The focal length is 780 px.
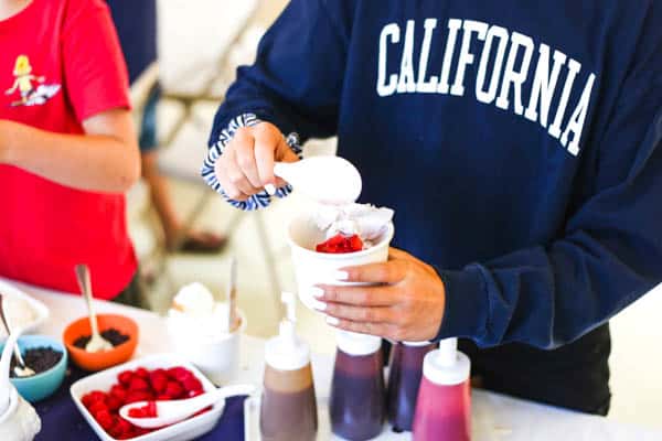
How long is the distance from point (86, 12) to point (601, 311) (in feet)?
3.00

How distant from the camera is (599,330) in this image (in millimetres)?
1170

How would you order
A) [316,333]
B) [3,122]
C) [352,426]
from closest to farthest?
[352,426] → [3,122] → [316,333]

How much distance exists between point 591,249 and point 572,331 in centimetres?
10

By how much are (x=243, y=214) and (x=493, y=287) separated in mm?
2258

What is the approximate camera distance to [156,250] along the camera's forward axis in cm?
282

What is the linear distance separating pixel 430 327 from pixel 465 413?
0.14m

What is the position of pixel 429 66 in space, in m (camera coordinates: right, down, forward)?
(0.14, -0.21, 1.07)

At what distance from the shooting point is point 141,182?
2932 millimetres

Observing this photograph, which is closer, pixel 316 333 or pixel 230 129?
pixel 230 129

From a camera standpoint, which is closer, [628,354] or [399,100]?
[399,100]

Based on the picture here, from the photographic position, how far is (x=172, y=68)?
2568 millimetres

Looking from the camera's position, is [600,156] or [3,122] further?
[3,122]

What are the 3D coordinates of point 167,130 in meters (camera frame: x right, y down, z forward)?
(-0.74, -0.41, 3.50)

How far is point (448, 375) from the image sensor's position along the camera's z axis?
0.90 m

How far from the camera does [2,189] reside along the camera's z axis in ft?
4.27

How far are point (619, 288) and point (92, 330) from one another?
2.43ft

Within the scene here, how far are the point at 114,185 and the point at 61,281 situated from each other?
0.69ft

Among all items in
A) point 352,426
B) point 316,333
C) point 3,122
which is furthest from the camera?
point 316,333

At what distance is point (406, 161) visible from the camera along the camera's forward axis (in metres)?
1.13

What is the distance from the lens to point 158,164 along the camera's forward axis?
2490 mm

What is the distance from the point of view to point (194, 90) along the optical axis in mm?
2594

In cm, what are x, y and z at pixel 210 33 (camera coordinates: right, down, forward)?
(-40, -62, 256)
